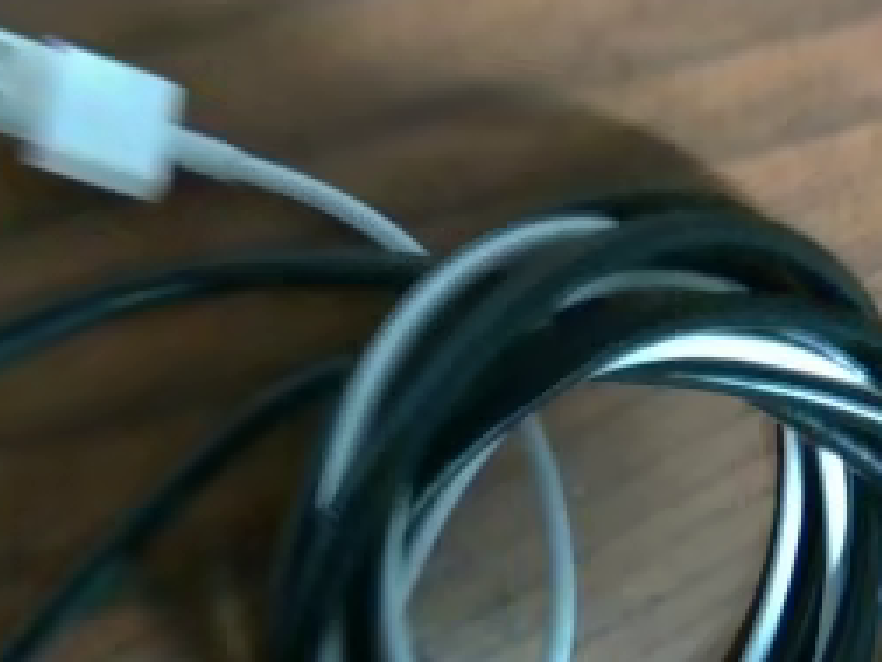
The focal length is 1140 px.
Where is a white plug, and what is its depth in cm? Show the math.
Position in the image: (43, 92)
Opposite edges: (24, 158), (63, 42)
Span in the image = √((63 - 24)² + (158 - 42)²) = 122 px
Physical span ≈ 1.3 cm
Depth = focal length × physical span / span in the image = 1140 × 1.3 / 122 = 12.1 cm
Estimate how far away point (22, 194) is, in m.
0.129
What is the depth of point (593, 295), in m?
0.128
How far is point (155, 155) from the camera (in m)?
0.126
